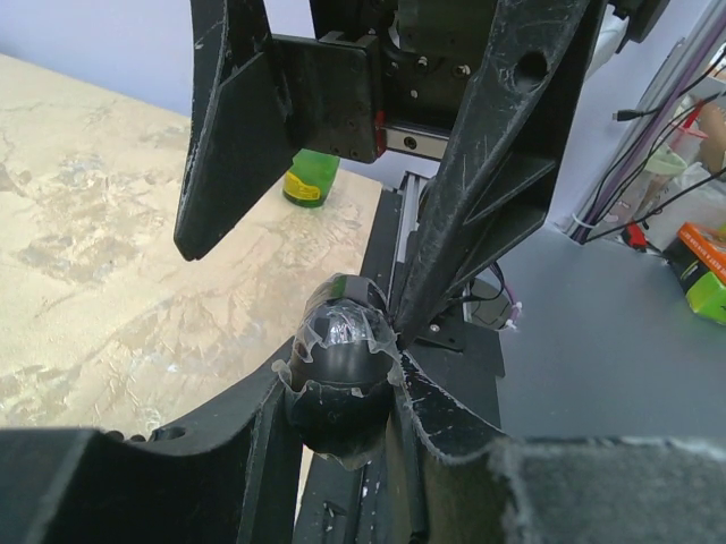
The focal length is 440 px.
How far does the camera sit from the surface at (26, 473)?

3.1 cm

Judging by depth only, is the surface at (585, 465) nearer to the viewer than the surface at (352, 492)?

yep

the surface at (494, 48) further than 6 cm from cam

yep

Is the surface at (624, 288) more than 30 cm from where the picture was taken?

yep

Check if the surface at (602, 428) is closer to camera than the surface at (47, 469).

nope

